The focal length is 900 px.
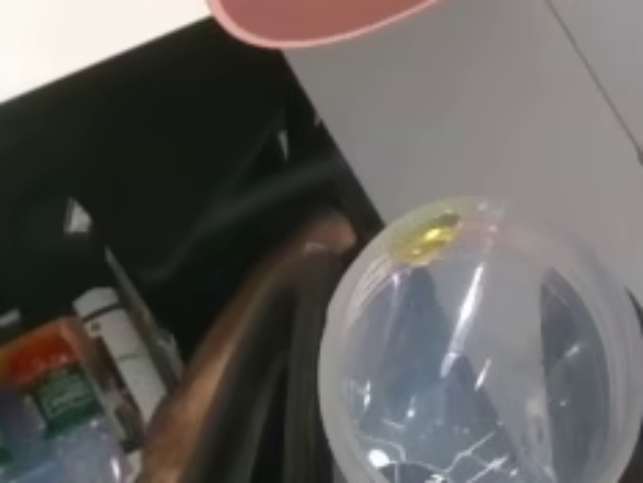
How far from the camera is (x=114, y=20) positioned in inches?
14.46

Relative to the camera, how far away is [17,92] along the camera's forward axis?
0.38 metres

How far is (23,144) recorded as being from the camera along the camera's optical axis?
0.83 m

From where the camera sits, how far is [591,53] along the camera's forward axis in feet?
1.43

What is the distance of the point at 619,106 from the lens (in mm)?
432

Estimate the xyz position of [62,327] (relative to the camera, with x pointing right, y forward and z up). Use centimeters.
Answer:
(-25.0, 87.7, -8.4)

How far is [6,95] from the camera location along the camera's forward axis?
373 millimetres

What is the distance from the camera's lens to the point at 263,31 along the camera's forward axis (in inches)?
10.24

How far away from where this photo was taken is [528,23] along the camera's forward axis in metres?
0.47

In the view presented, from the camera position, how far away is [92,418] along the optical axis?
89.2 cm

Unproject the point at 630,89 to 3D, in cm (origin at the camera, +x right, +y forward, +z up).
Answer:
(14.5, 42.1, 7.1)
